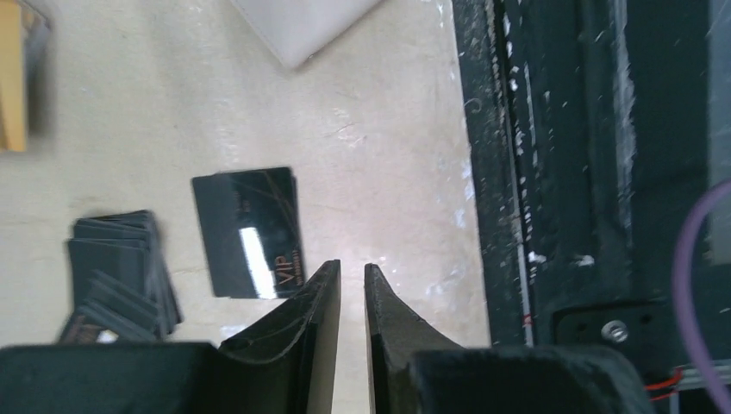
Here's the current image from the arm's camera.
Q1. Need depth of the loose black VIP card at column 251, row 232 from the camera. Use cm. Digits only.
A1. 24.9

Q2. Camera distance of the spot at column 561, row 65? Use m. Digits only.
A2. 0.218

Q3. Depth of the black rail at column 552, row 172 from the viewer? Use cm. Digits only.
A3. 23.1

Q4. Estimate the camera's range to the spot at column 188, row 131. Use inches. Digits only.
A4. 9.5

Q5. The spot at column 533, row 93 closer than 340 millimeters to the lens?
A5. yep

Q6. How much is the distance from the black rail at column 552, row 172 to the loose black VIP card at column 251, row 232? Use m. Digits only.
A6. 0.199

